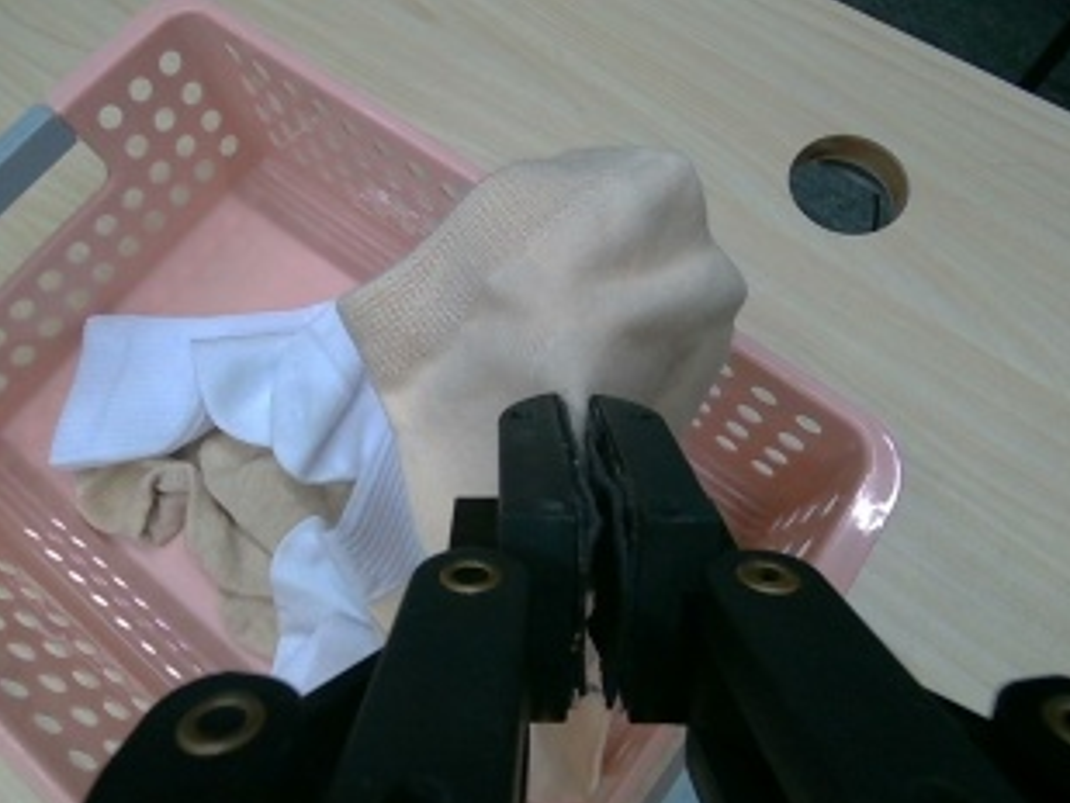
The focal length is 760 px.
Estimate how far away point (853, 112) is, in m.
0.330
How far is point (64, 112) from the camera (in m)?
0.253
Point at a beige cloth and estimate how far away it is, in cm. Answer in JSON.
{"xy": [566, 292], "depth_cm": 12.6}
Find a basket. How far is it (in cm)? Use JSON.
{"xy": [271, 192], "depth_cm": 33.5}
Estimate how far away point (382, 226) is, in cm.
32.0
